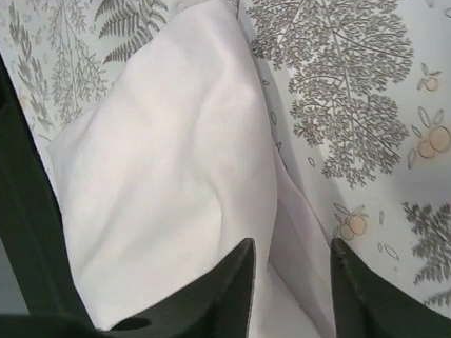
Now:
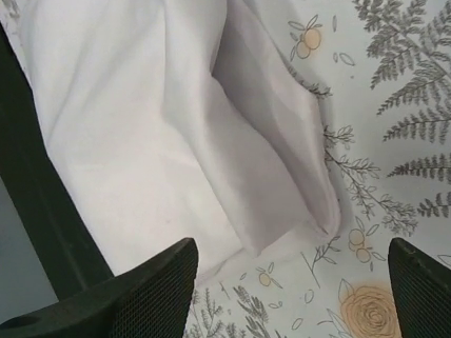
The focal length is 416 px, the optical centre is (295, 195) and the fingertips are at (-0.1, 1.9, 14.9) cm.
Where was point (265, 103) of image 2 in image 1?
[304, 275]
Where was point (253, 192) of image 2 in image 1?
out of view
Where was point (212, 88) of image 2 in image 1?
[266, 294]
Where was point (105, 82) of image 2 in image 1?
[146, 242]
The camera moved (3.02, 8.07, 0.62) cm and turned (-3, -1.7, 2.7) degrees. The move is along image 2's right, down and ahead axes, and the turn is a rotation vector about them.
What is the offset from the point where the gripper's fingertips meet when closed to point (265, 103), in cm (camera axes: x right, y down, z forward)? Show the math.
Match in image 1: (304, 275)
Lens distortion: small
Corrected for the turn = (304, 275) rotated by (3, 1.7, -2.7) degrees = (319, 252)
Parallax in y = 252 - 103 = 149 px
Pixels from centre = 252 - 195 = 57 px
Depth = (focal length * move down - pixels from centre * move ahead) / parallax = (416 * 8.07 - 57 * 0.62) / 149 = (3357.12 - 35.34) / 149 = 3321.78 / 149 = 22.3 cm
Right of the camera = (x - centre x) * depth / focal length = (265 - 295) * 22.3 / 416 = -1.6 cm
Down from the camera = (y - centre y) * depth / focal length = (103 - 195) * 22.3 / 416 = -4.9 cm
From the fingertips = (right, down, depth) - fingertips = (-1.6, -4.9, 22.3) - (-0.1, 1.9, 14.9) = (-1.5, -6.8, 7.4) cm
Would the fingertips close on that exact spot? no
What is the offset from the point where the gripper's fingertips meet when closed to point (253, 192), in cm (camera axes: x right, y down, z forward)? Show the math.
Match in image 1: out of view, so can't triangulate
Estimated depth: about 18.7 cm
Right of the camera = (x - centre x) * depth / focal length = (253 - 295) * 18.7 / 416 = -1.9 cm
Down from the camera = (y - centre y) * depth / focal length = (192 - 195) * 18.7 / 416 = -0.1 cm
From the fingertips = (right, down, depth) - fingertips = (-1.9, -0.1, 18.7) - (-0.1, 1.9, 14.9) = (-1.8, -2.0, 3.8) cm
Would the fingertips close on that exact spot? no
